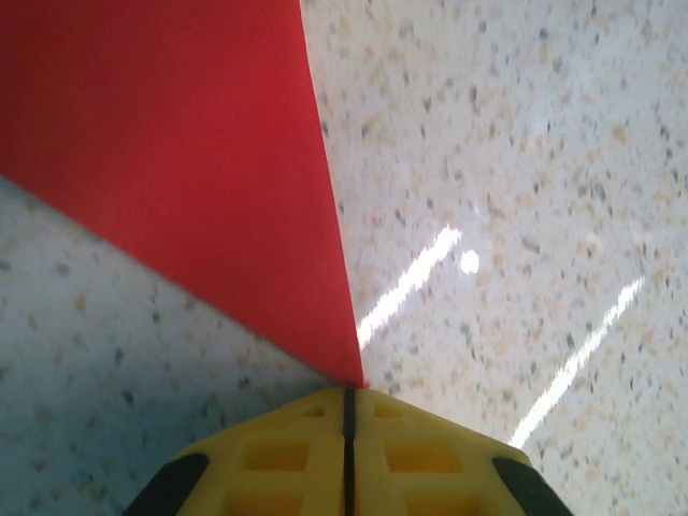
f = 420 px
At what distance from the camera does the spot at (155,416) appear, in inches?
Depth: 3.3 in.
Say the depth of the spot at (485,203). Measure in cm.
I'd estimate 10.3 cm.
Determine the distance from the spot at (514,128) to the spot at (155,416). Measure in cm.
~10.4 cm
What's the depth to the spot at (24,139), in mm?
Maybe 69 mm.
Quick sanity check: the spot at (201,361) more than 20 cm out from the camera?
no
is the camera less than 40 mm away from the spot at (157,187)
no
